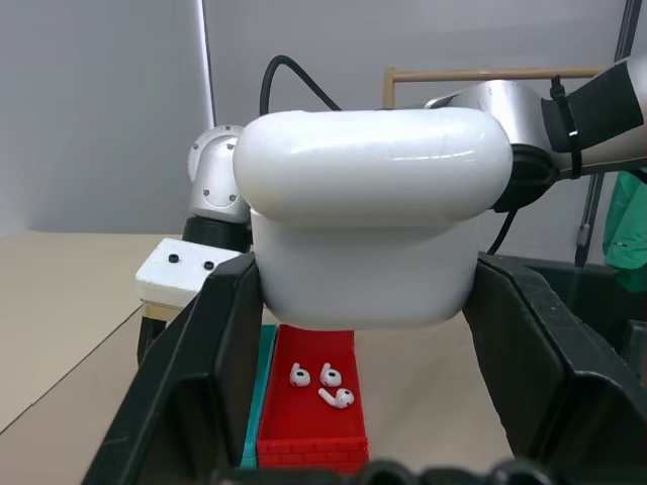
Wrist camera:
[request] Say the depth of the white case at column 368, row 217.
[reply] Approx. 7.6 cm.
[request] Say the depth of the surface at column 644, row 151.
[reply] Approx. 24.1 cm.
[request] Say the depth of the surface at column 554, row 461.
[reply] Approx. 6.5 cm.
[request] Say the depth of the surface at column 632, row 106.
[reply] Approx. 23.2 cm.
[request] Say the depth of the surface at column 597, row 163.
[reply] Approx. 25.7 cm.
